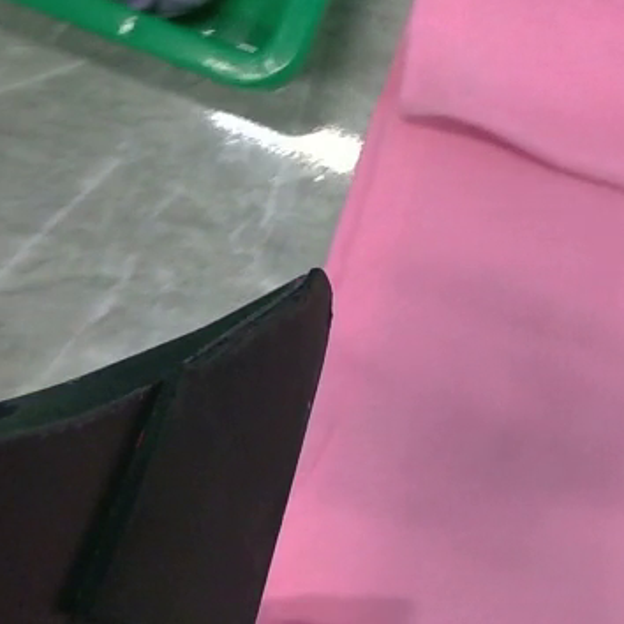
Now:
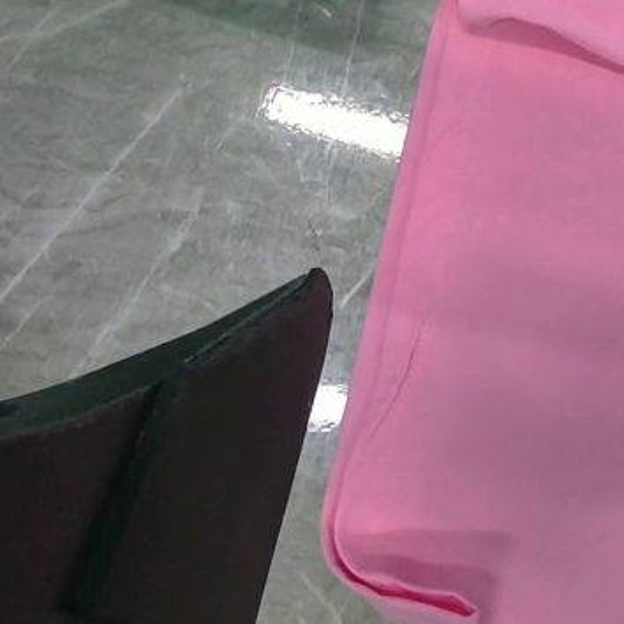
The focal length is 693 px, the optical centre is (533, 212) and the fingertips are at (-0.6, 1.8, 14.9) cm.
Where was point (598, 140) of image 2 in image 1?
[524, 230]
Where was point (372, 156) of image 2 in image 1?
[306, 233]
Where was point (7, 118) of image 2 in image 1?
out of view
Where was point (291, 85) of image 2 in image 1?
[231, 160]
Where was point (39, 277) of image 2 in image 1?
out of view
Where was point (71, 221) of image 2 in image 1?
out of view
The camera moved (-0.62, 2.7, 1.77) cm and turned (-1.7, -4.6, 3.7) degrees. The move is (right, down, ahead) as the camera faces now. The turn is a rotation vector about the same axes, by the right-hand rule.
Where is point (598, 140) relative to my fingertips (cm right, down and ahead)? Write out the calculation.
Same point in image 1: (524, 230)
Lens distortion: small
Without the rotation = (524, 230) rotated by (1.7, 4.6, -3.7) degrees = (580, 208)
Disparity in y = 208 - 140 = 68 px
Pixels from centre = 208 - 212 = -4 px
Depth = (focal length * move down - pixels from centre * move ahead) / disparity = (693 * 2.7 - (-4) * 1.77) / 68 = (1871.1 - (-7.08)) / 68 = 1878.18 / 68 = 27.6 cm
Right of the camera = (x - centre x) * depth / focal length = (598 - 533) * 27.6 / 693 = 2.6 cm
Down from the camera = (y - centre y) * depth / focal length = (140 - 212) * 27.6 / 693 = -2.9 cm
Offset = (right, down, depth) - fingertips = (2.6, -2.9, 27.6) - (-0.6, 1.8, 14.9) = (3.2, -4.7, 12.7) cm
Would the fingertips close on that exact spot? no
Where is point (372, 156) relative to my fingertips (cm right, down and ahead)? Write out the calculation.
Same point in image 1: (306, 233)
Lens distortion: small
Without the rotation = (306, 233) rotated by (1.7, 4.6, -3.7) degrees = (367, 225)
Disparity in y = 225 - 156 = 69 px
Pixels from centre = 225 - 212 = 13 px
Depth = (focal length * move down - pixels from centre * move ahead) / disparity = (693 * 2.7 - 13 * 1.77) / 69 = (1871.1 - 23.01) / 69 = 1848.09 / 69 = 26.8 cm
Right of the camera = (x - centre x) * depth / focal length = (372 - 533) * 26.8 / 693 = -6.2 cm
Down from the camera = (y - centre y) * depth / focal length = (156 - 212) * 26.8 / 693 = -2.2 cm
Offset = (right, down, depth) - fingertips = (-6.2, -2.2, 26.8) - (-0.6, 1.8, 14.9) = (-5.6, -4.0, 11.9) cm
Would the fingertips close on that exact spot? no
